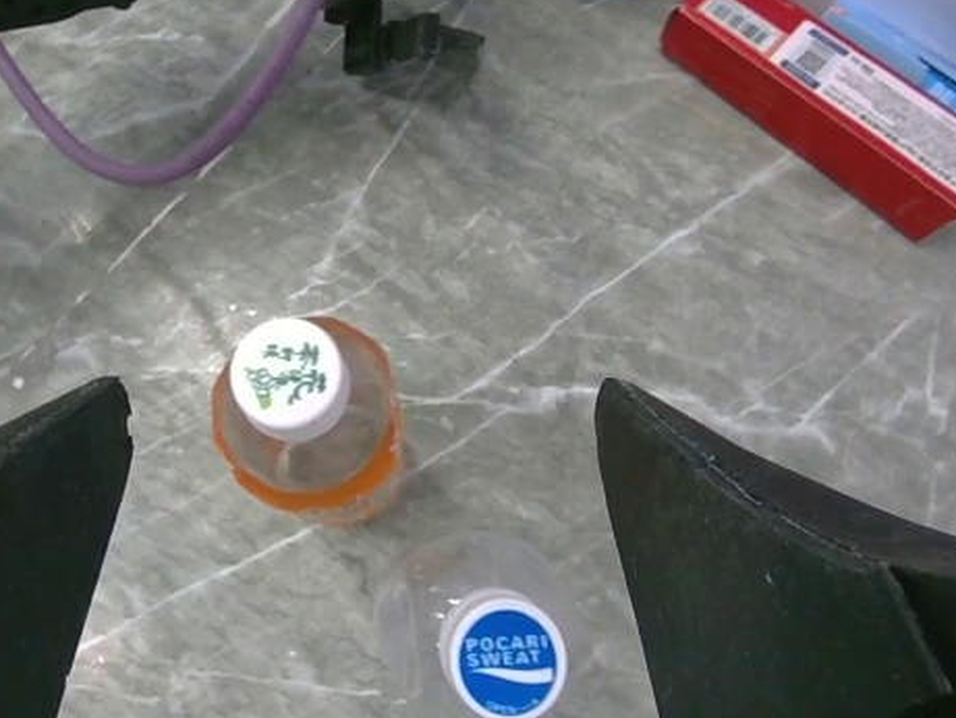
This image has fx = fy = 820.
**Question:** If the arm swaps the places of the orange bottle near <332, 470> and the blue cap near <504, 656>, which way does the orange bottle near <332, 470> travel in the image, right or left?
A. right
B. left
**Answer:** A. right

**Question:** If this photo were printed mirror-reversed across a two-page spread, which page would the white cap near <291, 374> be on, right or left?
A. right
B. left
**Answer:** A. right

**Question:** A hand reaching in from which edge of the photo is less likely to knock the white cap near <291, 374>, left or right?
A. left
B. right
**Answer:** B. right

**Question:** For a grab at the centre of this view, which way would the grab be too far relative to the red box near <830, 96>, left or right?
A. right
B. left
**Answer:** B. left

